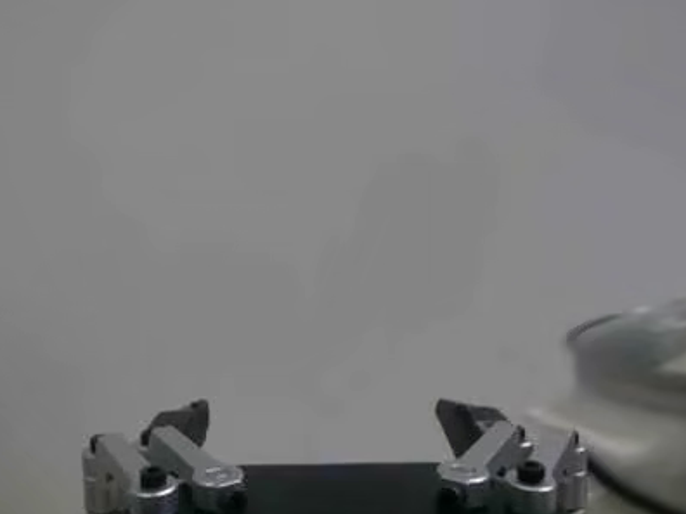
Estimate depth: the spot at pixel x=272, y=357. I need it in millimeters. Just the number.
522
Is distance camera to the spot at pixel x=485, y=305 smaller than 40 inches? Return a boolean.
true
